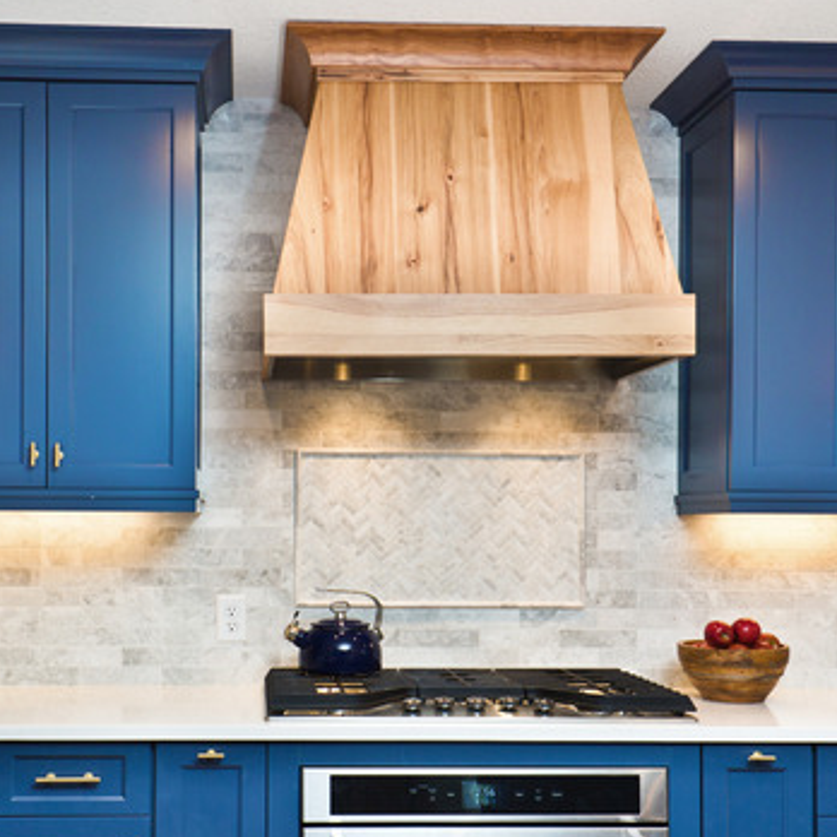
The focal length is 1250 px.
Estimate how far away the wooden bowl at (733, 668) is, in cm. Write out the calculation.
Endpoints: (679, 663), (788, 663)
True span ≈ 26.6 cm
Span in the image = 788 − 679 = 109 px
Depth = focal length × true span ÷ span in the image = 1250 × 26.6 ÷ 109 = 305.0 cm
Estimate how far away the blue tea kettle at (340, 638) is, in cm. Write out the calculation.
Endpoints: (284, 633), (382, 633)
True span ≈ 24.2 cm
Span in the image = 382 − 284 = 98 px
Depth = focal length × true span ÷ span in the image = 1250 × 24.2 ÷ 98 = 308.7 cm
